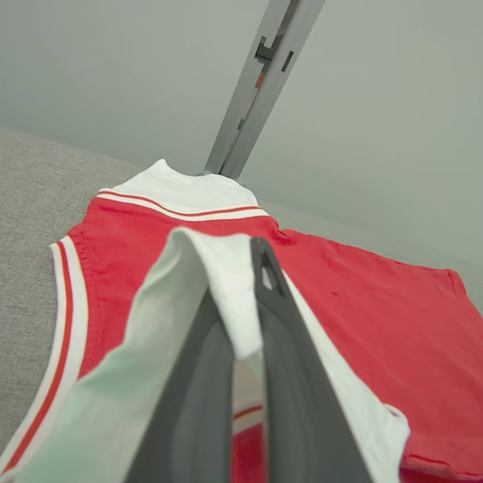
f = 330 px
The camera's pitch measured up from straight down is 53°.
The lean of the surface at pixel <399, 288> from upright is 87°.
